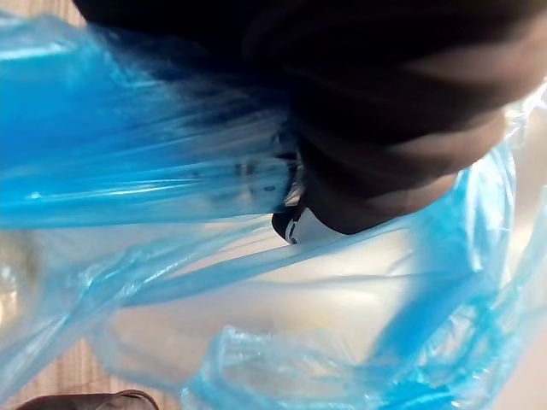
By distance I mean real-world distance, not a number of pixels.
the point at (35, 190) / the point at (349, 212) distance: 175 mm
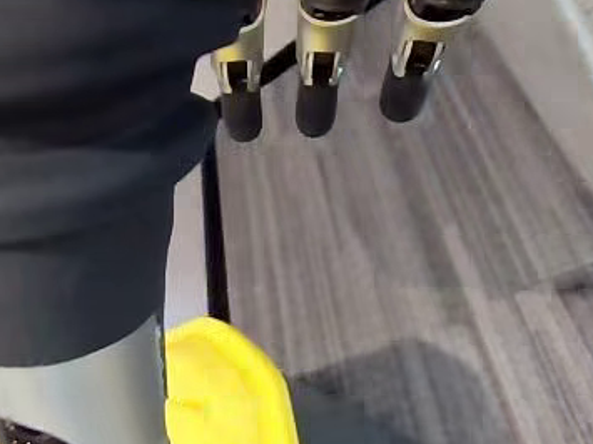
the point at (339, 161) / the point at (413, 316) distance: 299 mm
